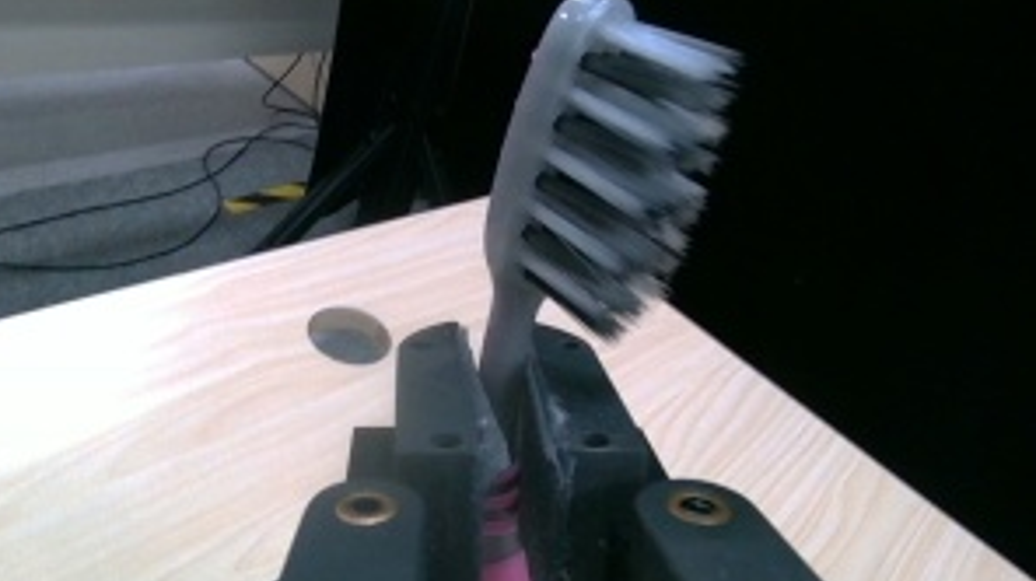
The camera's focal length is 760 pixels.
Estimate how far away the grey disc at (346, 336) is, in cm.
45.4
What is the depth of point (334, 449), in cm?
37.6
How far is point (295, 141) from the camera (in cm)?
202.8
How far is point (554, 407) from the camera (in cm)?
8.5
